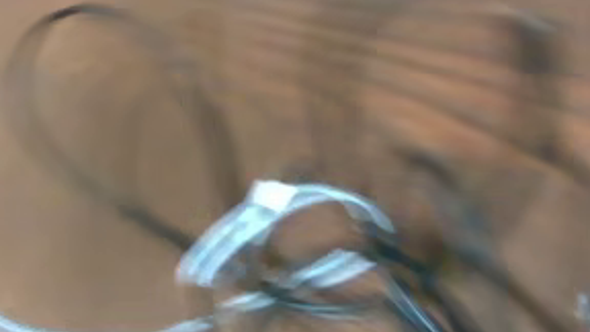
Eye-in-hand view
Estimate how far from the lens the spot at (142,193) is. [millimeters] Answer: 391 mm.
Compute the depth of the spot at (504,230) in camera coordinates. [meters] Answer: 0.241 m.
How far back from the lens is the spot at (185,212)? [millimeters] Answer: 359 mm.
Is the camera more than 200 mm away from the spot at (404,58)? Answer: Yes.
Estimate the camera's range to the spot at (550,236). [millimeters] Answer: 230 mm.
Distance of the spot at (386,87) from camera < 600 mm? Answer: Yes.
